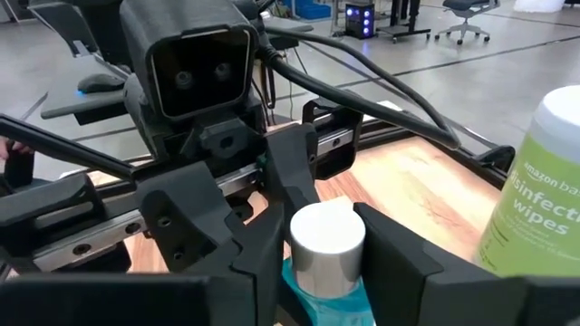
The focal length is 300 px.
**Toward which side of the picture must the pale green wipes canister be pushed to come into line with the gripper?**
left

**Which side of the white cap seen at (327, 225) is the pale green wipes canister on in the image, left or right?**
right

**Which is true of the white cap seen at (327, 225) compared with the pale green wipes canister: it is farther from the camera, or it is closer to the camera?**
closer

